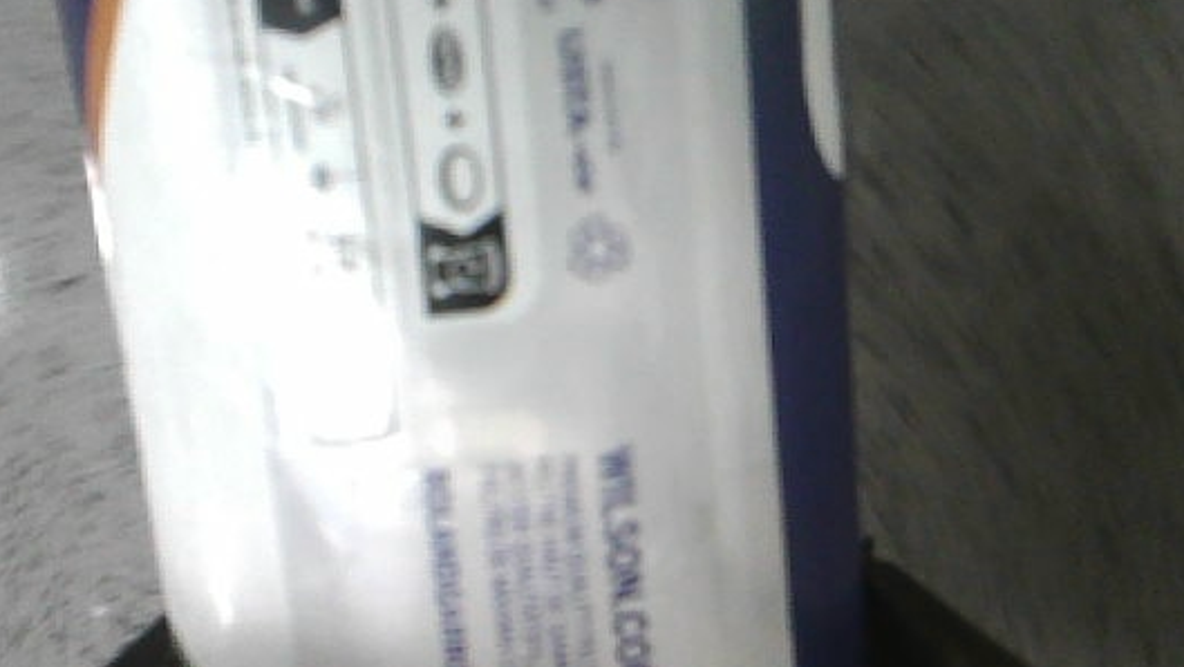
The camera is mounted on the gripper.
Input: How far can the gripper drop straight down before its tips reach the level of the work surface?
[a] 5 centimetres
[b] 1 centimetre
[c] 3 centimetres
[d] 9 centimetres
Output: d
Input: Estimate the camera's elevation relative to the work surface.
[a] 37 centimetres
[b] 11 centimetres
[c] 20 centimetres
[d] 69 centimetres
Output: c
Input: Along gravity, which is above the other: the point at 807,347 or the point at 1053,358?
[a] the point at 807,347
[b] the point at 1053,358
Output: a
